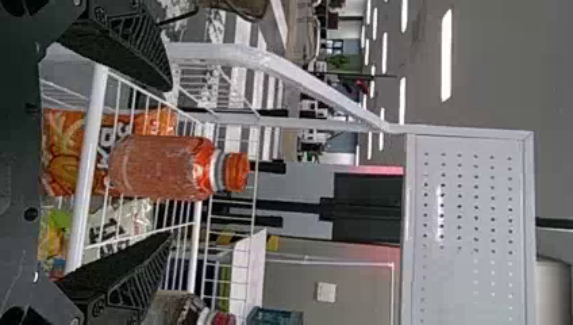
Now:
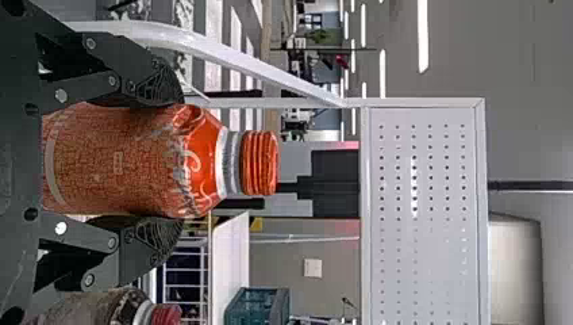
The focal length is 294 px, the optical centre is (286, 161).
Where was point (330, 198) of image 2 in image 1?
[350, 221]
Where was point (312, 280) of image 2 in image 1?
[325, 306]
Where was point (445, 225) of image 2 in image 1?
[491, 257]
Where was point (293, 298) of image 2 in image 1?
[305, 322]
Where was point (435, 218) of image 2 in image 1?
[481, 249]
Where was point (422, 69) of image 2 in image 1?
[444, 98]
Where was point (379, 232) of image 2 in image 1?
[421, 259]
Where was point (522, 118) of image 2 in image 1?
[550, 153]
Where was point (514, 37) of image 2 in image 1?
[541, 71]
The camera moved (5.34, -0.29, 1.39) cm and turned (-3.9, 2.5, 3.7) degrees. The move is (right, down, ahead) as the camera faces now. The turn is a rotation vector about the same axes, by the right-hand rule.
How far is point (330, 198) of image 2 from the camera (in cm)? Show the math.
Same point in image 1: (350, 221)
Lens distortion: small
With the camera's turn undone = (350, 221) rotated by (3.9, -2.5, -3.7) degrees = (339, 196)
Shift in x = 339 - 330 = 9 px, too small to triangulate
Depth ≈ 140.1 cm
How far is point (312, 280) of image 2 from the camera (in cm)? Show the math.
Same point in image 1: (325, 306)
Lens distortion: small
With the camera's turn undone = (325, 306) rotated by (3.9, -2.5, -3.7) degrees = (319, 279)
Shift in x = 319 - 312 = 7 px, too small to triangulate
Depth ≈ 204.6 cm
